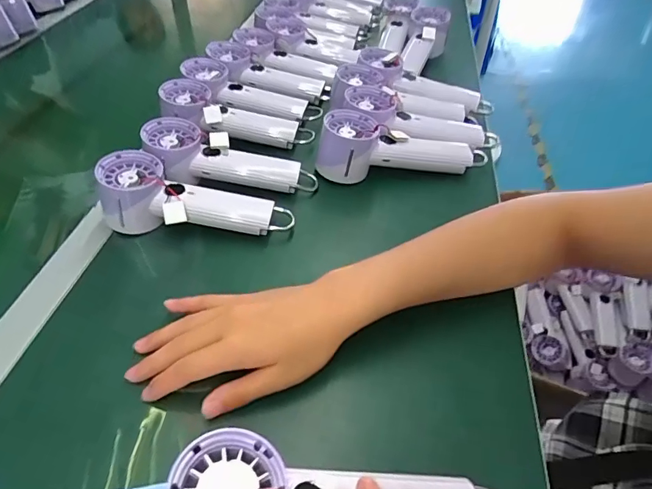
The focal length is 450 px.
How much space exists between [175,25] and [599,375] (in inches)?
57.51

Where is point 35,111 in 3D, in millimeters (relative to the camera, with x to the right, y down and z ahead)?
(-709, -323, 1048)

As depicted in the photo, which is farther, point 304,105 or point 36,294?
point 304,105

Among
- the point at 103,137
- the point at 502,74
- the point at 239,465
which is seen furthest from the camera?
the point at 502,74

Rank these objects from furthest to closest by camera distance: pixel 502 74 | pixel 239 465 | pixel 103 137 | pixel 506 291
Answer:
pixel 502 74 > pixel 103 137 > pixel 506 291 > pixel 239 465

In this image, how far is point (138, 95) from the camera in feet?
4.67

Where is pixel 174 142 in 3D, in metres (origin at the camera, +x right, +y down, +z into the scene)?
(-0.166, -0.111, 0.482)

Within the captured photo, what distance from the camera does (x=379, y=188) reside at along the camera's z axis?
20.60 inches

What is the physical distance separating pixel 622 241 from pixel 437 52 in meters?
0.51

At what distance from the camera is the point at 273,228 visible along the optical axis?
0.44m

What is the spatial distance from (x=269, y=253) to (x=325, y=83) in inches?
11.04

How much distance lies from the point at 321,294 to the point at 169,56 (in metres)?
1.41

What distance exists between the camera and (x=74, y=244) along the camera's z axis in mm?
448

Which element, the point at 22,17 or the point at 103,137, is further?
the point at 103,137

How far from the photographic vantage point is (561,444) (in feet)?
1.43

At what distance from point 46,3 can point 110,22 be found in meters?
0.28

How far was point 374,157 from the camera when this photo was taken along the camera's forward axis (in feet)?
1.64

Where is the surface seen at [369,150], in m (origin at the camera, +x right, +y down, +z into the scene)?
(0.046, -0.100, 0.489)

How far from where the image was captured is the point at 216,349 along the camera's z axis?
0.32m

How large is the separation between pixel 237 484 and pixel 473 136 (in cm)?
46.9

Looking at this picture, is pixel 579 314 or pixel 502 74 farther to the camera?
pixel 502 74

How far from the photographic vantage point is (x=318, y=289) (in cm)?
34.1

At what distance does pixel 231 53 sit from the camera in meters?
0.64
